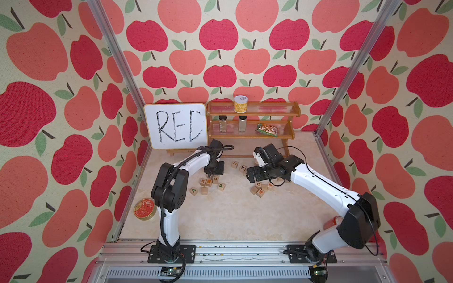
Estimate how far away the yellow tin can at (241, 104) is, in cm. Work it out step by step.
Actual size ≈ 9.9 cm
Edges: (241, 94), (241, 113)
Apparent size = 113 - 94 = 19 px
Focal length ≈ 170 px
Depth = focal length * actual size / apparent size = 170 * 9.9 / 19 = 88.6 cm
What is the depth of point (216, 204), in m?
0.90
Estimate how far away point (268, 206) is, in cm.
89.8
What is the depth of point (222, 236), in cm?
80.6
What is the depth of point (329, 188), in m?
0.48
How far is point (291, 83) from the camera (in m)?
1.01
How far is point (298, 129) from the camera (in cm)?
123.7
